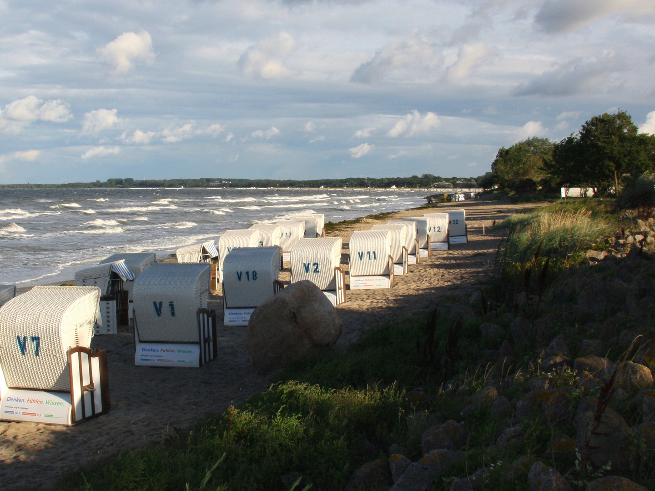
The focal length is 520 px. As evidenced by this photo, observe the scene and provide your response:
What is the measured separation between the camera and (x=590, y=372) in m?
4.64

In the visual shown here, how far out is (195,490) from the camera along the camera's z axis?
13.6 feet

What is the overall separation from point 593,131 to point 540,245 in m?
30.9

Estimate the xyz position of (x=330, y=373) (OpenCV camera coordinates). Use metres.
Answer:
(0.04, 1.64, 6.68)

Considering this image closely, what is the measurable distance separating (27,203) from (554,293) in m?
81.3

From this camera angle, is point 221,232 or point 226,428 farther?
point 221,232

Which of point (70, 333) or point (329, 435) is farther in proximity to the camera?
point (70, 333)

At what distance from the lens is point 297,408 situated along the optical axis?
5515 mm

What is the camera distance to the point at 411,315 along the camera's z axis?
35.0ft

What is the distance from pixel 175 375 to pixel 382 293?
21.7 feet

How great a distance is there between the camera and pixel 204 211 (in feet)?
201

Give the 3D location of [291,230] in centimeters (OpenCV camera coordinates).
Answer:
(-128, -53, 1886)

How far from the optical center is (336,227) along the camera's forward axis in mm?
37189

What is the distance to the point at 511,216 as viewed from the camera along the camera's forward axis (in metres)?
29.6

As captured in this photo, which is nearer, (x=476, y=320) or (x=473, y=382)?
(x=473, y=382)

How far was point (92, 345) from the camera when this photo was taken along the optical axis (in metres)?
10.1

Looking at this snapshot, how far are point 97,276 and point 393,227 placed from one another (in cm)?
948

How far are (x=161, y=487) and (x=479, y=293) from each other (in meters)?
7.69

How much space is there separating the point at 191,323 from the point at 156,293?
736mm

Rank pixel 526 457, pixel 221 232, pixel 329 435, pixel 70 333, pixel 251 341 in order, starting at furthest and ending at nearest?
pixel 221 232 > pixel 251 341 > pixel 70 333 > pixel 329 435 > pixel 526 457

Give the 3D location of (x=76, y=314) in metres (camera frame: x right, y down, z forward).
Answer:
(-3.06, 0.84, 6.38)

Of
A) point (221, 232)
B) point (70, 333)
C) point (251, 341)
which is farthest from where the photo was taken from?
point (221, 232)

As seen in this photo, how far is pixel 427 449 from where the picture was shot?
411 centimetres
